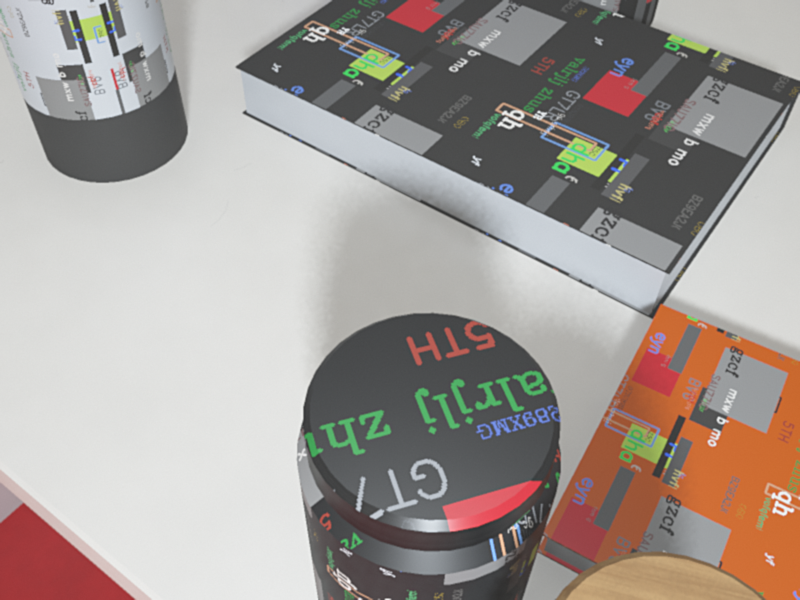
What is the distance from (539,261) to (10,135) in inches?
11.45

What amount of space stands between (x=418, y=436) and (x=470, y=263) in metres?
0.20

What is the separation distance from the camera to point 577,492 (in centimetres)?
31.4

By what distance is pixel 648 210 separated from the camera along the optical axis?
0.39m

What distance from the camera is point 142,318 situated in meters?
0.38

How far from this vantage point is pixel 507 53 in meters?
0.47

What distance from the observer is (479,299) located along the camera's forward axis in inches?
15.50

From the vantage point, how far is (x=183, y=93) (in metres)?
0.49

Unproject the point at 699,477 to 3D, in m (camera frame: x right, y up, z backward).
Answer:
(0.111, -0.066, -0.319)

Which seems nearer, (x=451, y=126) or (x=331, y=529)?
(x=331, y=529)

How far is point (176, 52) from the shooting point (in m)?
0.52

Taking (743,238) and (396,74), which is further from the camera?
(396,74)

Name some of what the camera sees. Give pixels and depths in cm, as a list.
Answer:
- jar (427, 462): 21.5 cm

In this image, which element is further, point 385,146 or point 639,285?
point 385,146

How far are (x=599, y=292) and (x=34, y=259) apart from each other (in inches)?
10.43

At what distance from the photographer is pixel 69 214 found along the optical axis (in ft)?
1.40

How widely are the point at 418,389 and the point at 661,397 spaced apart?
0.15 metres

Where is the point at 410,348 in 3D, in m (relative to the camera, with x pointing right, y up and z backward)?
(0.003, -0.013, -0.238)
